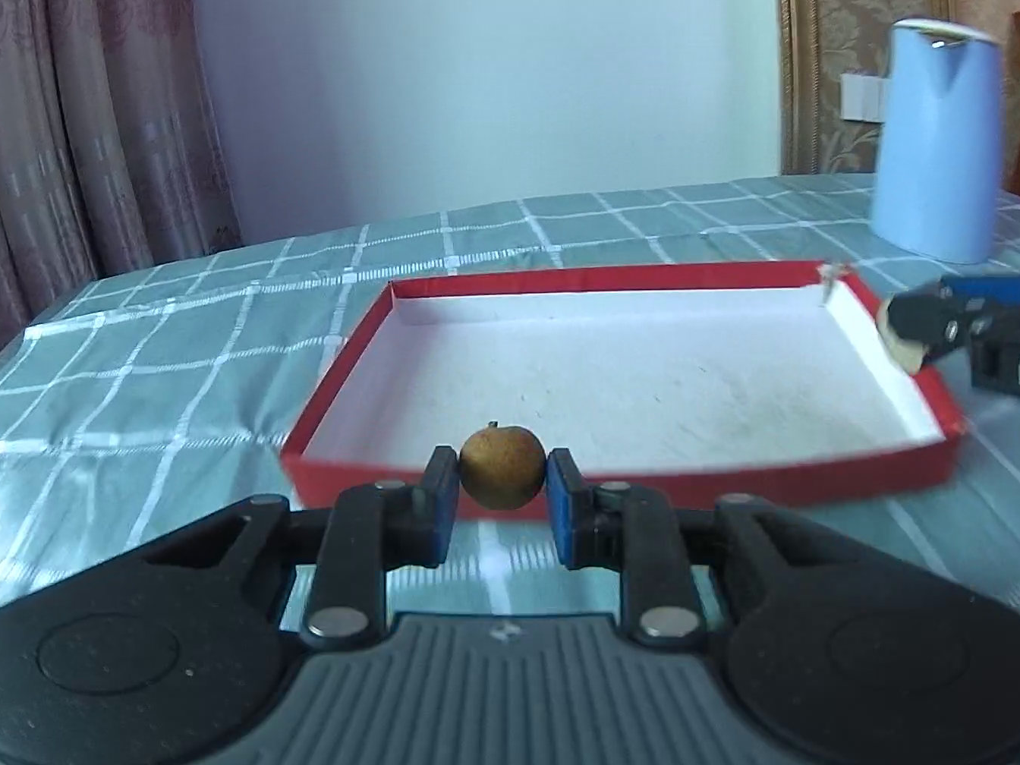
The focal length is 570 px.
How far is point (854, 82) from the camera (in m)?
0.86
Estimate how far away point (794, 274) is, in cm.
35.7
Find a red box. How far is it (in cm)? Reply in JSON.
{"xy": [695, 381], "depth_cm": 30.9}
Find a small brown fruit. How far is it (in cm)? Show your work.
Pixel: (502, 464)
Edges: (495, 509), (507, 426)
Apparent span = √((507 - 495)² + (509 - 426)²) = 84 px
Actual span ≈ 2.2 cm
Depth = focal length × actual span / apparent span = 570 × 2.2 / 84 = 14.9 cm
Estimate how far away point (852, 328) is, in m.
0.32
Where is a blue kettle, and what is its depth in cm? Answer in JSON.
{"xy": [939, 145], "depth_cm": 39.7}
